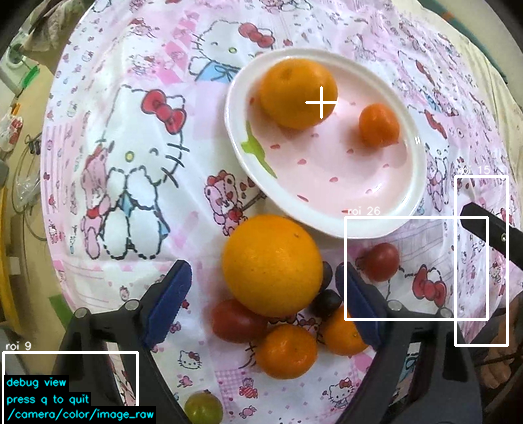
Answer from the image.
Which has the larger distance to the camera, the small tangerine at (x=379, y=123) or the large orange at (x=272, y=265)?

the small tangerine

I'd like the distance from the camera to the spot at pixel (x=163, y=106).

roughly 128 mm

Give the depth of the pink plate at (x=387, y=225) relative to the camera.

roughly 136 mm

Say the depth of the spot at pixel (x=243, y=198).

roughly 142 mm

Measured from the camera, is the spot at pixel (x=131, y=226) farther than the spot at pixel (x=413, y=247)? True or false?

false

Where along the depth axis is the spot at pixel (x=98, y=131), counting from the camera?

roughly 115 mm

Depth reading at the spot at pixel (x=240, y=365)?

roughly 119 mm

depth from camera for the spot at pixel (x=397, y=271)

roughly 155 mm

